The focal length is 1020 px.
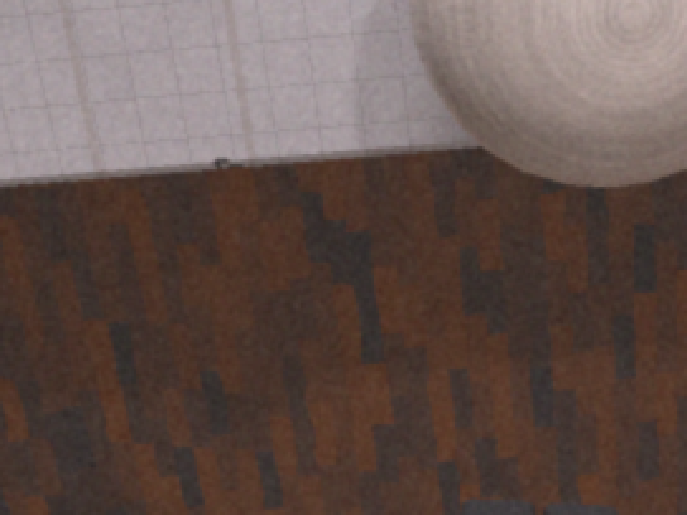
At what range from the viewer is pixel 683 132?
153mm

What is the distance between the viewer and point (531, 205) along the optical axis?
84.6cm

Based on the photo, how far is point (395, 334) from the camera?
2.946 ft

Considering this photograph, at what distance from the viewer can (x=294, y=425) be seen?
36.94 inches

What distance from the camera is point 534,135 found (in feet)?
0.516

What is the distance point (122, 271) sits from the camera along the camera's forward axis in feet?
2.967

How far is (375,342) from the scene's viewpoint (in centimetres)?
90.2

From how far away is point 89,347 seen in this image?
36.69 inches

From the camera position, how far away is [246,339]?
0.914 meters
